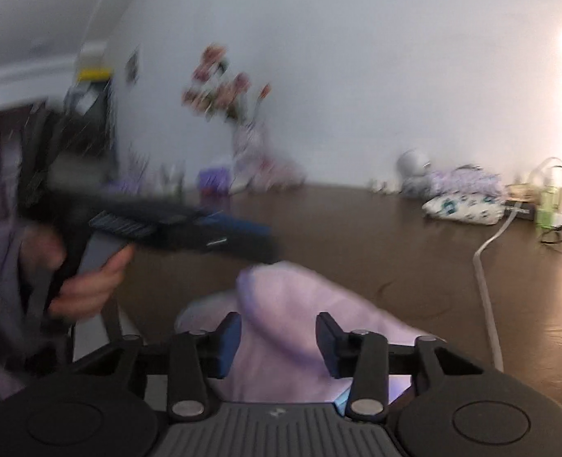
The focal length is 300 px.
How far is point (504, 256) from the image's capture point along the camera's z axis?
0.356 m

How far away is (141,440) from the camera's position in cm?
4.0

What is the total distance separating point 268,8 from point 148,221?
1259 mm

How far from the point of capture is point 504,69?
549 mm

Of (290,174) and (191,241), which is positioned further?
(290,174)

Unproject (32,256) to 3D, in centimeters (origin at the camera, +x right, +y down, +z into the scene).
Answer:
(-18.6, 1.8, 17.2)

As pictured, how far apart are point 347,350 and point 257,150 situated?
3.725 ft

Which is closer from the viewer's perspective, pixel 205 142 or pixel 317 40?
pixel 317 40

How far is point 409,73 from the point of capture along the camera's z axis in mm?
751

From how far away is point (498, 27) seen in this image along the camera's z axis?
510 millimetres

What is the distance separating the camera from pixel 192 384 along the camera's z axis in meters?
0.063

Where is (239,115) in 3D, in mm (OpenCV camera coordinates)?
(-168, -459, 1178)

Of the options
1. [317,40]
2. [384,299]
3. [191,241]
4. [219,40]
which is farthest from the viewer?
[219,40]

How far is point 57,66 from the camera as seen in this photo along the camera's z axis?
9.501 feet

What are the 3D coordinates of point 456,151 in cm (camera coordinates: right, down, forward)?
(48.0, -21.8, 72.2)

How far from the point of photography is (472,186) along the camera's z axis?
49.0 cm

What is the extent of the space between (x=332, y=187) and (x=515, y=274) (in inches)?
27.36

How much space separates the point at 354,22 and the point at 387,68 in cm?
20.1

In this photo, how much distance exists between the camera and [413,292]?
28.6cm

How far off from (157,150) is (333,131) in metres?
1.555

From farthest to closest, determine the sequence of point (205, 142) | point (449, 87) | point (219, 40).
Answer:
1. point (205, 142)
2. point (219, 40)
3. point (449, 87)

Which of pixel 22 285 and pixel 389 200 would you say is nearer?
pixel 22 285

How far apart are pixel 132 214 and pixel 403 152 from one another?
853 mm
